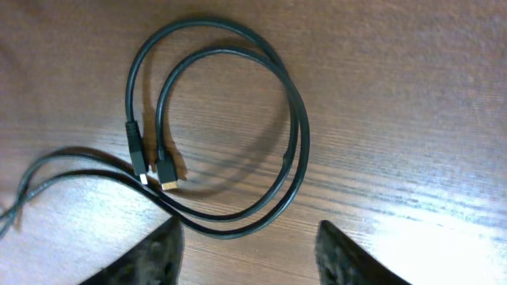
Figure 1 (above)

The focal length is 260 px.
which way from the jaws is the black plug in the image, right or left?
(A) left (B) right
A

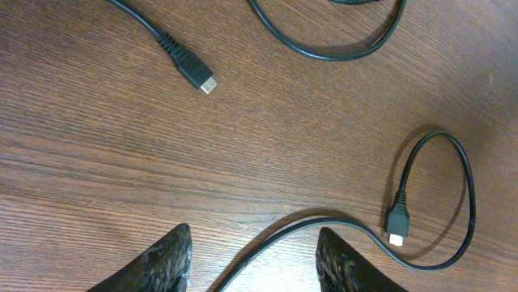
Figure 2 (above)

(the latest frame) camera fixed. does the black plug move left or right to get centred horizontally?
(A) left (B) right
A

